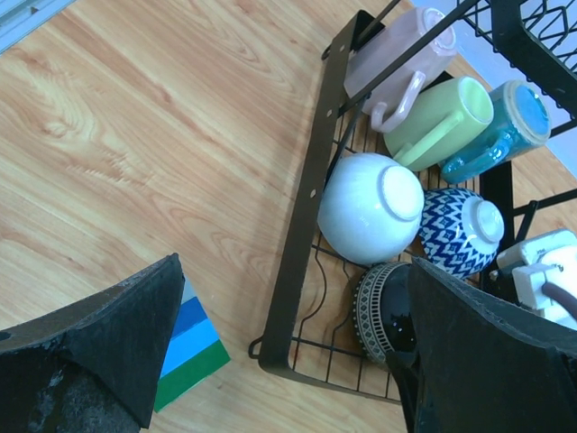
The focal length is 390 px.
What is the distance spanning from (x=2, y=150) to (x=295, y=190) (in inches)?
10.03

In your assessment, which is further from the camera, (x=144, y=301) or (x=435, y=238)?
(x=435, y=238)

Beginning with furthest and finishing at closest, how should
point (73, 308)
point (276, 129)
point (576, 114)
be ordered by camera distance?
1. point (276, 129)
2. point (576, 114)
3. point (73, 308)

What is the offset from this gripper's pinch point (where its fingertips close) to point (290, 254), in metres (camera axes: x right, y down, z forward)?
(0.000, 0.015, 0.194)

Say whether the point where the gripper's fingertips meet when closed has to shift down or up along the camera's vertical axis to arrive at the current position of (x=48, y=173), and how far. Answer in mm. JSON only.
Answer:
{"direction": "up", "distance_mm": 52}

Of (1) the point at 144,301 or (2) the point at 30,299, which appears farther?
(2) the point at 30,299

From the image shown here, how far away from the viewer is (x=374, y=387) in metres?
0.394

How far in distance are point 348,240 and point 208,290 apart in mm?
137

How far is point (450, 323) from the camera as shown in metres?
0.107

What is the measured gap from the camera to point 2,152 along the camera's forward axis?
0.296 metres

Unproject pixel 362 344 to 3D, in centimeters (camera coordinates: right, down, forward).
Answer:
(7.1, 12.2, 37.0)

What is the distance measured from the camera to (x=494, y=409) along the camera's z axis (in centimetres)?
8.3

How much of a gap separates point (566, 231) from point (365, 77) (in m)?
0.269

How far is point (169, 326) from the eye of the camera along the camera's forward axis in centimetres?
13.5

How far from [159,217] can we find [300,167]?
16.4 centimetres

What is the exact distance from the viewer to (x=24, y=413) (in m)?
0.063

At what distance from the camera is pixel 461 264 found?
0.434 meters

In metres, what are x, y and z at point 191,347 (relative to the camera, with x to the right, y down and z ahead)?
(-0.072, 0.098, 0.291)

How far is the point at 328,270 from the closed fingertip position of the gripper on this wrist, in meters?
0.264

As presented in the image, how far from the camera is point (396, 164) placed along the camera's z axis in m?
0.379

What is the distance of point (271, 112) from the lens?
43.2 cm

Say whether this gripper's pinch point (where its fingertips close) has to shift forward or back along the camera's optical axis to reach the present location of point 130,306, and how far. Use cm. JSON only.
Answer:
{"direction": "back", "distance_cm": 4.8}

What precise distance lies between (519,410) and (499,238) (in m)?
0.410

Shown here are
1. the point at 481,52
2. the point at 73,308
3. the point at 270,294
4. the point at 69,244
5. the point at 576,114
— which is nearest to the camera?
the point at 73,308

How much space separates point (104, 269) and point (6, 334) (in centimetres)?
24.3

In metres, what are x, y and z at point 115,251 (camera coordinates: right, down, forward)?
(-0.138, 0.028, 0.314)

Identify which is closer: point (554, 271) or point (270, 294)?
point (554, 271)
